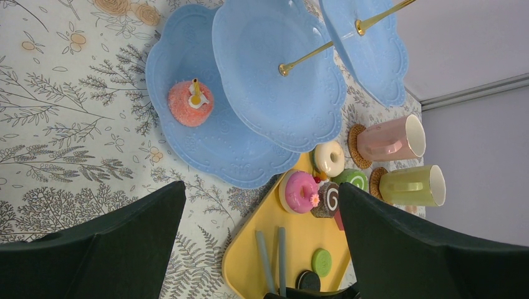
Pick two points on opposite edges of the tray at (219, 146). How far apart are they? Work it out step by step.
Physical size ~ 22.6 cm
Opposite edges: (164, 27), (256, 187)
Apparent size = sqrt((256 - 164)**2 + (187 - 27)**2) = 185 px
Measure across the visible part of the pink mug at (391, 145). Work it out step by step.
Physical size ~ 7.4 cm
Opposite edges: (385, 122), (396, 160)
Apparent size = sqrt((396 - 385)**2 + (160 - 122)**2) = 40 px
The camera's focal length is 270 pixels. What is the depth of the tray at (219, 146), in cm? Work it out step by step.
Depth = focal length * physical size / apparent size = 270 * 22.6 / 185 = 33.0 cm
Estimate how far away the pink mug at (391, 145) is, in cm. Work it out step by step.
Depth = focal length * physical size / apparent size = 270 * 7.4 / 40 = 50.0 cm
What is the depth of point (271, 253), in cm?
39.1
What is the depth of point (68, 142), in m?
0.26
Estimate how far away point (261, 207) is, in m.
0.38
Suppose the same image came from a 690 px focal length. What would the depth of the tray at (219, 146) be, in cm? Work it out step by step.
Depth = focal length * physical size / apparent size = 690 * 22.6 / 185 = 84.3 cm
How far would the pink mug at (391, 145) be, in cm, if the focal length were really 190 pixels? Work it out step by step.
Depth = focal length * physical size / apparent size = 190 * 7.4 / 40 = 35.1 cm
